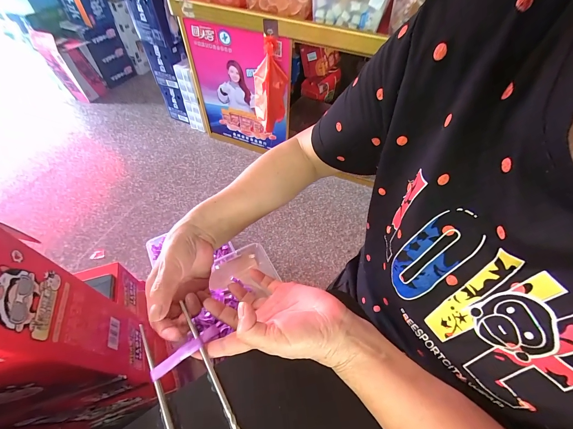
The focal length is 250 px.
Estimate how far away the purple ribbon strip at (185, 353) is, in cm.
25.7
